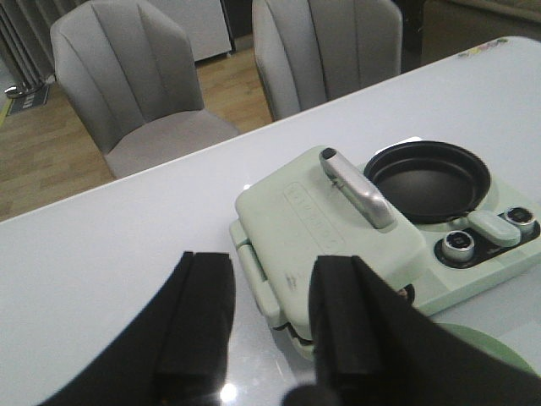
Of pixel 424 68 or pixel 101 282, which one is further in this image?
pixel 424 68

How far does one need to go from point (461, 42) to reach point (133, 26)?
1.272 metres

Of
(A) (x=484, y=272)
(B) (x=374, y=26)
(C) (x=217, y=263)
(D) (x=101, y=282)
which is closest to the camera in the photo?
(C) (x=217, y=263)

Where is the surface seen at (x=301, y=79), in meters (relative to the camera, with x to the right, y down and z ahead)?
(0.100, -0.349, 1.379)

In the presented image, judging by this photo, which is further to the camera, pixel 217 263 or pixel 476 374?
pixel 217 263

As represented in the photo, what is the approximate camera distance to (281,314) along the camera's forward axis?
44.1 cm

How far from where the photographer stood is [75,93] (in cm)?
142.9

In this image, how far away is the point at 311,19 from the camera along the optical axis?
1.341 m

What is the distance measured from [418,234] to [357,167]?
9.53 inches

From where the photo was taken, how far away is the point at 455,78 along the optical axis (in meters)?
0.925

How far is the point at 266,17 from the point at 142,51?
1.860 feet

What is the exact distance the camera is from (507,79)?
0.880m

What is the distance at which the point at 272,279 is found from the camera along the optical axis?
0.465 metres

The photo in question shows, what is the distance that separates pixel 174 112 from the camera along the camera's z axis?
172.7cm

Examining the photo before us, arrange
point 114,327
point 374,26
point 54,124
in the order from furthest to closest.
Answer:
point 54,124 > point 374,26 > point 114,327

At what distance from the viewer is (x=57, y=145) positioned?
9.026 feet

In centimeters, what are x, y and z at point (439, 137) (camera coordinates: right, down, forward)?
(31.3, -8.7, 77.3)

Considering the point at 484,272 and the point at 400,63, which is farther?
the point at 400,63

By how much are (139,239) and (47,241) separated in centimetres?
18.0

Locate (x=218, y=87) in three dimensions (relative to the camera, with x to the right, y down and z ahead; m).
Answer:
(-0.384, -0.704, 3.025)

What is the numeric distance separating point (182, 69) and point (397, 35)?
80.0cm

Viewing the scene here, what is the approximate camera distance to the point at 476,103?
83.6 cm

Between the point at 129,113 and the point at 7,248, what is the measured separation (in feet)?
3.212
